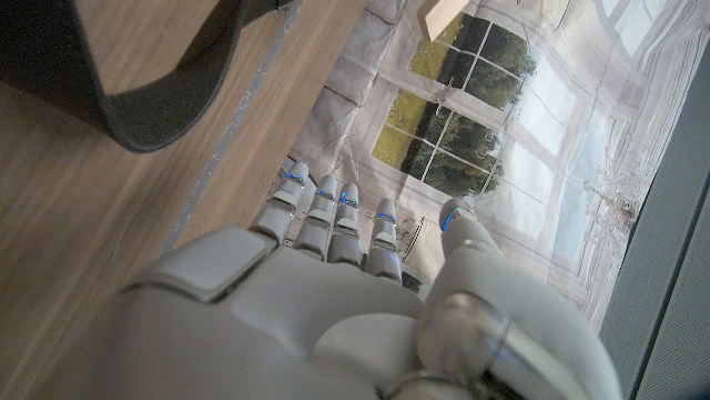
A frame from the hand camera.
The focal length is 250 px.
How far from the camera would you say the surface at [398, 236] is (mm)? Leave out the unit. 556
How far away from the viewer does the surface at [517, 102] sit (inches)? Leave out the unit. 20.8
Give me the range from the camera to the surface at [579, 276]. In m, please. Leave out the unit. 0.582
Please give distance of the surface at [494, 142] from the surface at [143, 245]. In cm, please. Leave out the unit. 59.1
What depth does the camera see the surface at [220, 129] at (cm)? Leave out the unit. 23.1
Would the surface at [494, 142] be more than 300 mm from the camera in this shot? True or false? true
